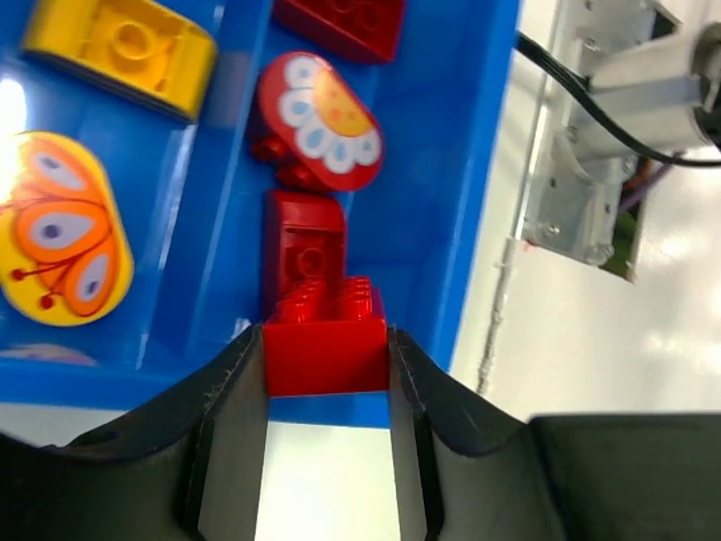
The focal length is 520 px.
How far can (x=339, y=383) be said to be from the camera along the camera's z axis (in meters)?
0.136

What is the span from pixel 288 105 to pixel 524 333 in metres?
0.213

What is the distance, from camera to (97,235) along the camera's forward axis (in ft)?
0.566

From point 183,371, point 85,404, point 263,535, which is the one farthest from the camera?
point 263,535

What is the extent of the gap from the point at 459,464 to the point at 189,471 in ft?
0.130

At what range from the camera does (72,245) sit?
16.8cm

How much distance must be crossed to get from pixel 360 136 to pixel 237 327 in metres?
0.099

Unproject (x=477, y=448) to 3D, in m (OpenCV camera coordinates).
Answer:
(0.015, 0.023, 0.066)

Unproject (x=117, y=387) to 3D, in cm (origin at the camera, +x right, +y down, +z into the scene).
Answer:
(-6.4, 3.1, 13.6)

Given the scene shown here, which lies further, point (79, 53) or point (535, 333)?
point (535, 333)

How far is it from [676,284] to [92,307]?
430 millimetres

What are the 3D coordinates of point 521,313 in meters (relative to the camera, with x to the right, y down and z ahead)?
(0.102, 0.028, 0.333)

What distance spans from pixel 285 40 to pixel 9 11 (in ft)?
0.340

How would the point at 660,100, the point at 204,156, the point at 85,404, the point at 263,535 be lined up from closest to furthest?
the point at 85,404
the point at 204,156
the point at 263,535
the point at 660,100

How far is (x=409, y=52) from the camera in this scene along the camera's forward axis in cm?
24.0

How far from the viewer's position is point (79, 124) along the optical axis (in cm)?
19.4

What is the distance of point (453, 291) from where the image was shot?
19.8cm

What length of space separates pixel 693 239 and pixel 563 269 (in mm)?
168

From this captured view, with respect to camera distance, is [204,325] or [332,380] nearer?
[332,380]

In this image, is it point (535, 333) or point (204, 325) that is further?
point (535, 333)

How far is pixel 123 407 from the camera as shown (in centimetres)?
13.7

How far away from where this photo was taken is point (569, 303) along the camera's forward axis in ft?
1.168

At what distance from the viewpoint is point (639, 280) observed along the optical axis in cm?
39.8
